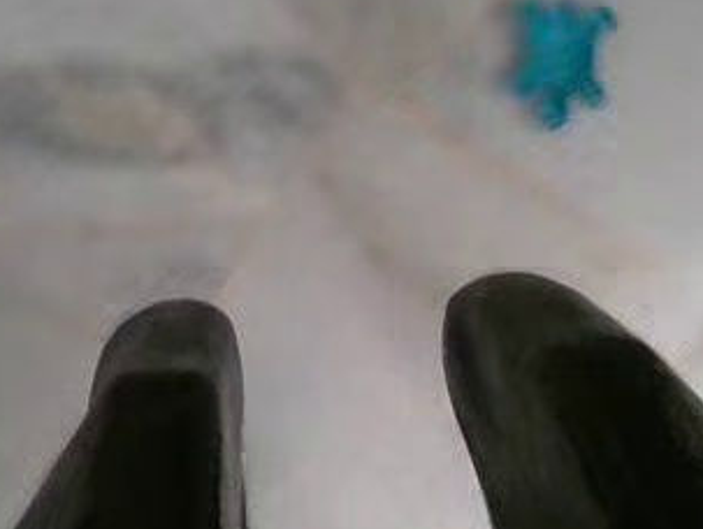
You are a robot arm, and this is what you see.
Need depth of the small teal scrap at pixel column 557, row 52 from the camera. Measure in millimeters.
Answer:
663mm
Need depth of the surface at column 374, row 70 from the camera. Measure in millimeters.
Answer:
670mm
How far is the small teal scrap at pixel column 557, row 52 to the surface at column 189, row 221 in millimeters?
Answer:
279mm
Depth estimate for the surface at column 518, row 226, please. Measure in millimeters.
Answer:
670mm
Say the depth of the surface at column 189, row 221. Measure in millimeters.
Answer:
651mm
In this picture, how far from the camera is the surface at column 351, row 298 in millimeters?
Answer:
656mm
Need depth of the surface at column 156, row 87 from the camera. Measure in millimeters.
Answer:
657mm
